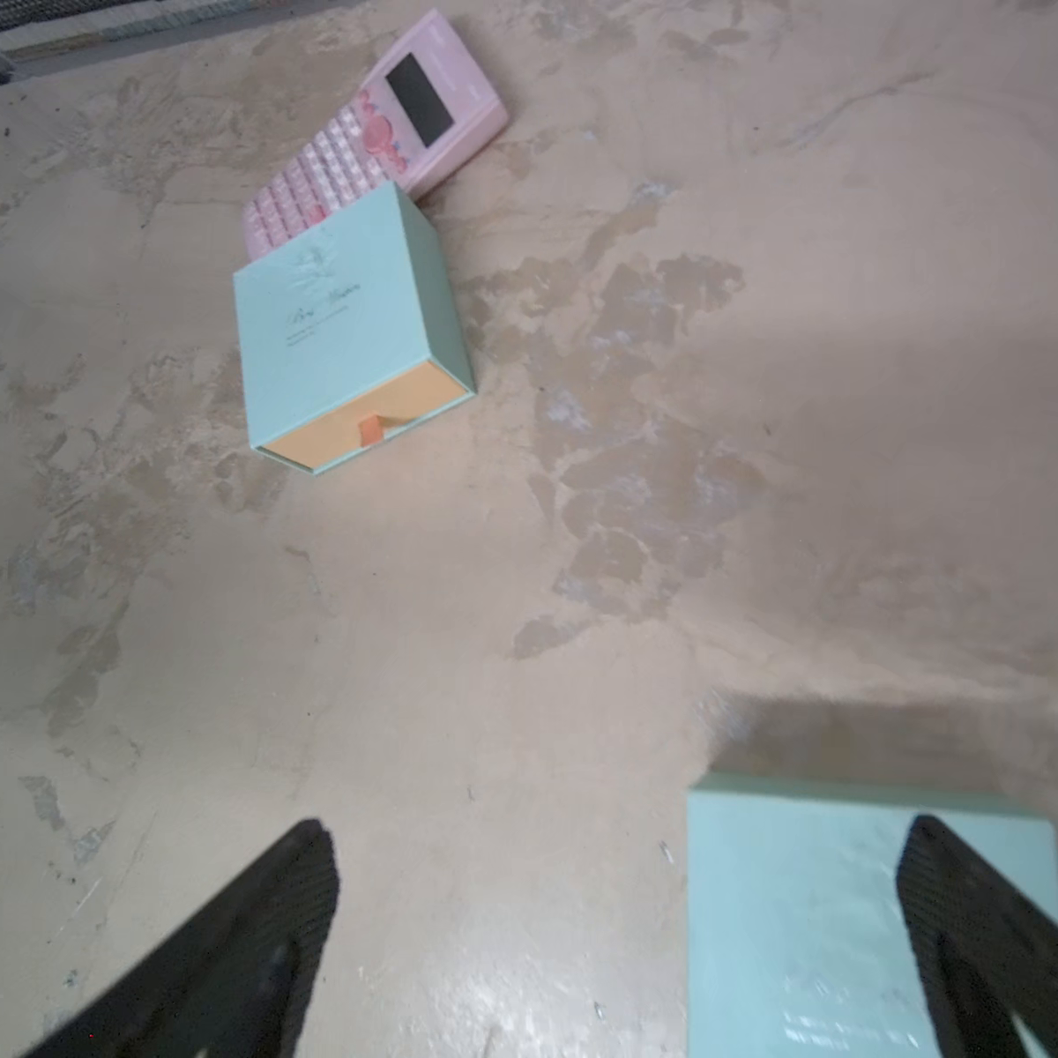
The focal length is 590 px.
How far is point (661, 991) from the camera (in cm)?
19.9
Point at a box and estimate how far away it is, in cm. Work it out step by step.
Position in the image: (356, 365)
Edges: (293, 239), (391, 435)
Size in pixels = √((391 − 293)² + (435 − 239)²) = 219 px
True size ≈ 10.0 cm
Depth = focal length × true size / size in pixels = 590 × 10.0 / 219 = 26.9 cm
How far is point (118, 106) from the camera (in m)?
0.429
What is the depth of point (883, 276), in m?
0.231
